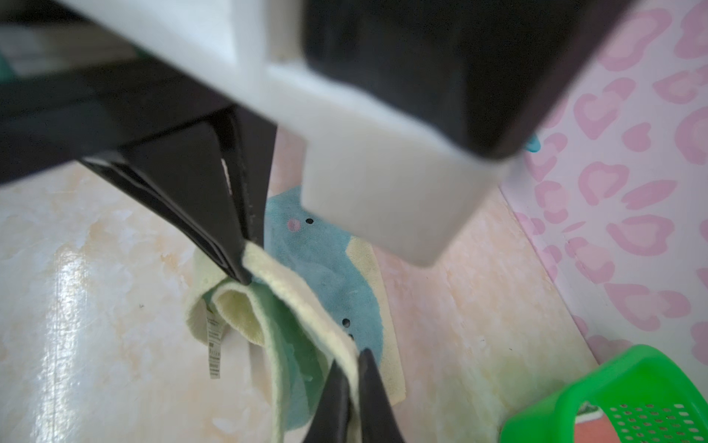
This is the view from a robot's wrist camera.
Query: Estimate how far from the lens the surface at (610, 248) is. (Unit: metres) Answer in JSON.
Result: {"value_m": 0.398}
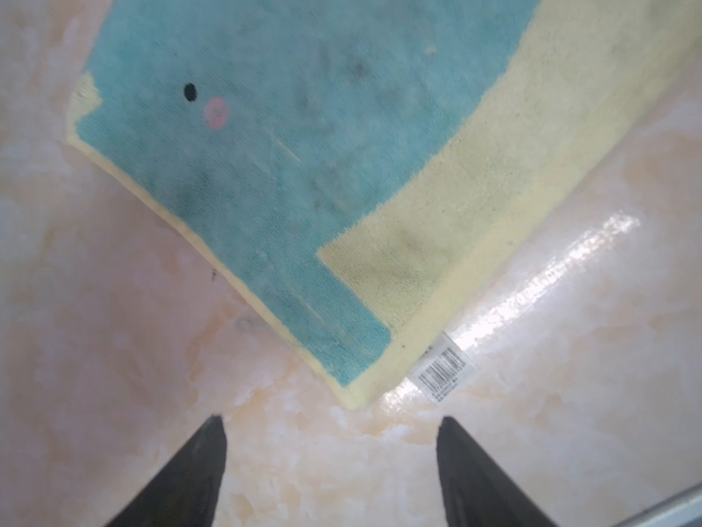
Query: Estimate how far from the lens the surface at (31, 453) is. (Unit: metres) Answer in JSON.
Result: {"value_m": 0.224}
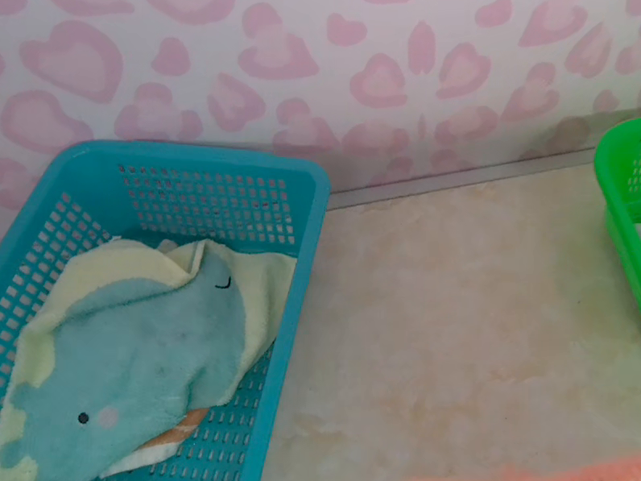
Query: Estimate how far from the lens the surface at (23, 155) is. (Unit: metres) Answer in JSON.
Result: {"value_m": 0.597}
